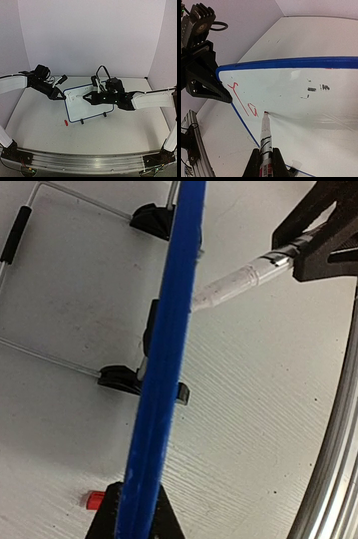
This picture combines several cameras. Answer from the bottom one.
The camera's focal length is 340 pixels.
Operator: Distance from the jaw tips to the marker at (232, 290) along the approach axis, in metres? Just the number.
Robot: 0.057
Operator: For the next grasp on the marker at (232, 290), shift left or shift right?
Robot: right
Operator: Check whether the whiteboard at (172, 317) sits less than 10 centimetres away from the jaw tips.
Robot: yes
